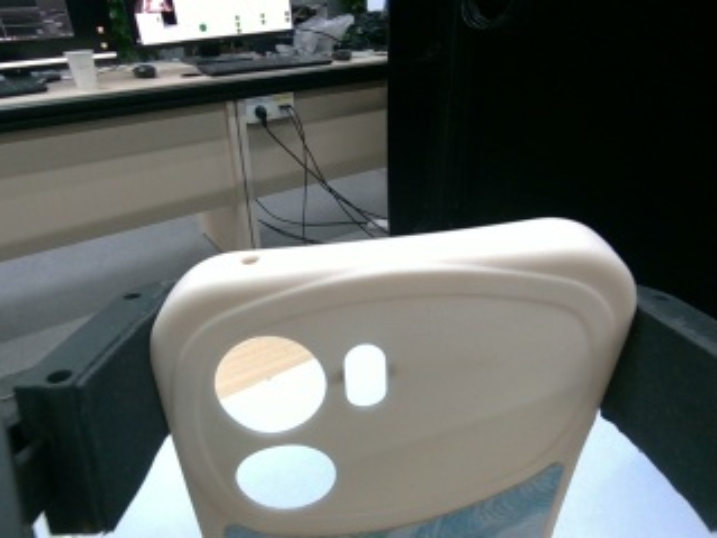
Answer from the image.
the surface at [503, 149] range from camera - 1.32m
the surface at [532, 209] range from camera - 1.30m
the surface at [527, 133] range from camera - 1.24m
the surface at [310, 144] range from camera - 1.76m
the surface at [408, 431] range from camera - 0.09m
